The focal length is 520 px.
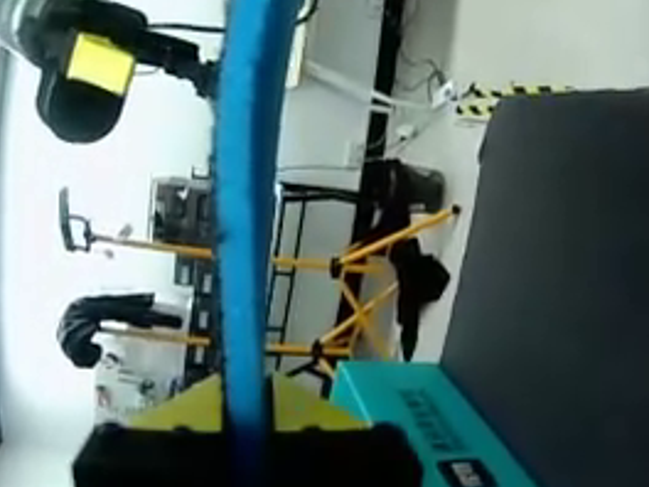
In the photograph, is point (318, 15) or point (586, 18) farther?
point (318, 15)

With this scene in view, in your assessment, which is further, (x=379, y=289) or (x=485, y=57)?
(x=379, y=289)

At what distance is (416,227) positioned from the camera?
8.128ft

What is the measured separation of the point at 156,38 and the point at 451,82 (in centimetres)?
234.6

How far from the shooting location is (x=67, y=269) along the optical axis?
3.070 meters

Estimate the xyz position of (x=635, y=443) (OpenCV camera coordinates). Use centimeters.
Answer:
(28.1, 18.0, 37.4)

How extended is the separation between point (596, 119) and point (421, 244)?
7.261 feet

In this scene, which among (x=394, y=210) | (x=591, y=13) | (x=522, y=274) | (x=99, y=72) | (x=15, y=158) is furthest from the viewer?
(x=15, y=158)

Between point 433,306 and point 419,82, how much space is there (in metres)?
1.275

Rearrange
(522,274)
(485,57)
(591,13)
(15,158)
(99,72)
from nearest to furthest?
(99,72)
(522,274)
(591,13)
(485,57)
(15,158)

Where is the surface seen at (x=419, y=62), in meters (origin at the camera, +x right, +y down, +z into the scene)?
(0.580, -1.041, 2.884)

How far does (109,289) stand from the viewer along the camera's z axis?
3.143 metres

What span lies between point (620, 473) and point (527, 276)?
0.267m

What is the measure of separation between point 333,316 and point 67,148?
80.99 inches

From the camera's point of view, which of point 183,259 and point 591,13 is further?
point 183,259

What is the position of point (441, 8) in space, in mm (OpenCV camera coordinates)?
(676, -1253, 2579)

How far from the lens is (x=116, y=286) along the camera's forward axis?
314.5 cm

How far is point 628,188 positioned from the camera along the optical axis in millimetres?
432

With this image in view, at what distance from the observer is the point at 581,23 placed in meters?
1.504

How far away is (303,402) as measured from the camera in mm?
100

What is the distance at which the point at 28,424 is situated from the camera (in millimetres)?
3290

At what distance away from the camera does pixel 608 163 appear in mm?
461

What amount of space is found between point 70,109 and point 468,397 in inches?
23.50
